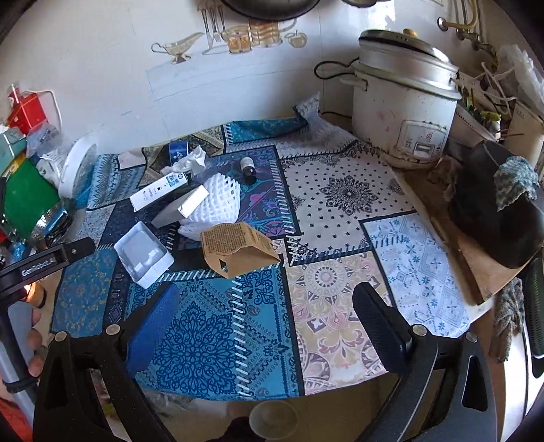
The surface at (122, 325) sits 7 cm from the camera.
The surface at (307, 188) lies at roughly 38 cm from the camera.
The distance from the camera to the surface at (173, 133) comes out to 49 cm.
The camera depth at the surface at (282, 309) is 24 cm.
The picture puts the surface at (294, 130) at a depth of 51 cm.
The actual distance between the surface at (282, 309) and the surface at (294, 130) is close to 43 cm.
The z-distance from the camera to the surface at (343, 131) is 41 cm.
